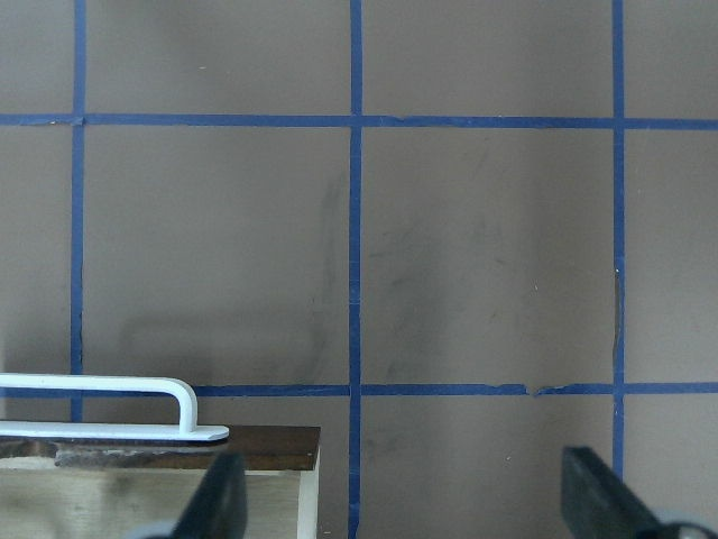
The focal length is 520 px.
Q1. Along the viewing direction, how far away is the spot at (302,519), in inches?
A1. 12 in

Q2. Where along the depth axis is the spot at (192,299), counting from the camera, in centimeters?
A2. 46 cm

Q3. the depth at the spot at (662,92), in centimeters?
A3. 47 cm

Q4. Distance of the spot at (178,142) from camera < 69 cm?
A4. yes

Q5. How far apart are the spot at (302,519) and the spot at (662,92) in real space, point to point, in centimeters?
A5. 47 cm

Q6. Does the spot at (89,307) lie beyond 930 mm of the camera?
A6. no

